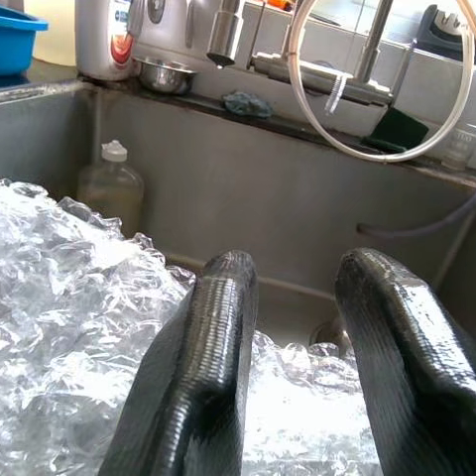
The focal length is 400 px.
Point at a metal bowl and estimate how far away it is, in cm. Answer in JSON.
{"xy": [160, 76], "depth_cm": 50.5}
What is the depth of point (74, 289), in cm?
12.2
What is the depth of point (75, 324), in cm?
11.6
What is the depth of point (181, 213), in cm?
57.4
